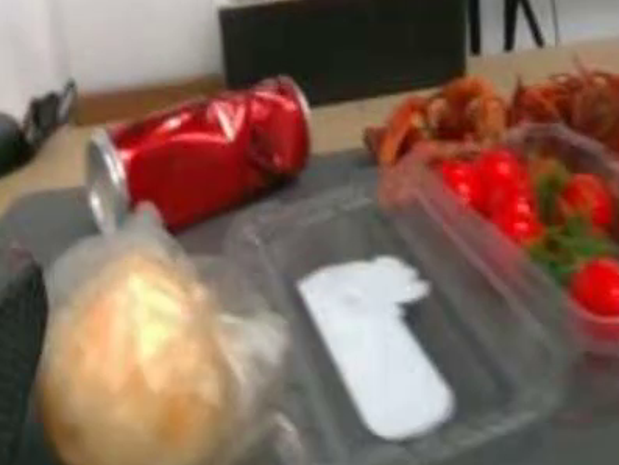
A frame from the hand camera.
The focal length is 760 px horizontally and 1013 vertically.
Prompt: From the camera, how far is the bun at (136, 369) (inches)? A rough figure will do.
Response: 10

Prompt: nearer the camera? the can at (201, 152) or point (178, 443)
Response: point (178, 443)

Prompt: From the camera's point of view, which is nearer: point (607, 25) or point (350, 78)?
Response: point (350, 78)

